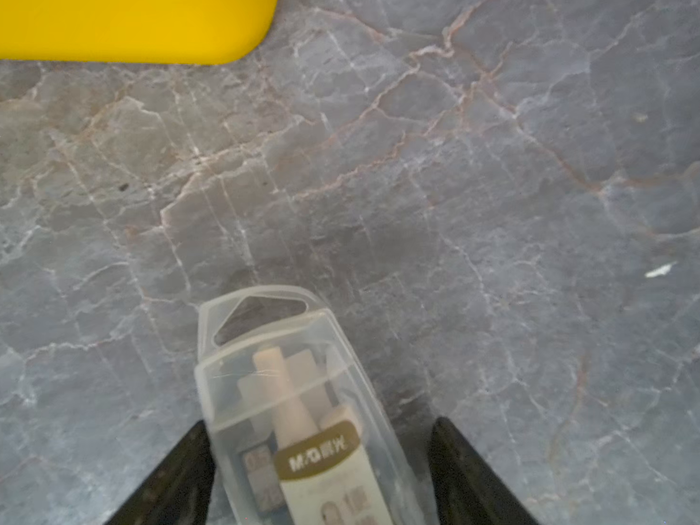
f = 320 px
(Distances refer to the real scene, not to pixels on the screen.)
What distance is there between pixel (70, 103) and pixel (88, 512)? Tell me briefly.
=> approx 11.6 centimeters
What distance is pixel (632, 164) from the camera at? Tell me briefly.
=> It's about 10.8 centimeters away.
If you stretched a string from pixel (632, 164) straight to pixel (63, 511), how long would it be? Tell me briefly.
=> Straight line: 19.5 centimeters.
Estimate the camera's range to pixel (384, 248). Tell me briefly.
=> That's 10.0 centimeters.
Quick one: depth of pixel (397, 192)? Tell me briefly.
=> It's 10.1 centimeters away.
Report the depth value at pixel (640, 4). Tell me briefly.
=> Approximately 11.2 centimeters.
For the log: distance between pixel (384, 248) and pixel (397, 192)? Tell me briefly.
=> That's roughly 1.7 centimeters.
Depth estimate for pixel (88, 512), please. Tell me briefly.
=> Roughly 8.7 centimeters.
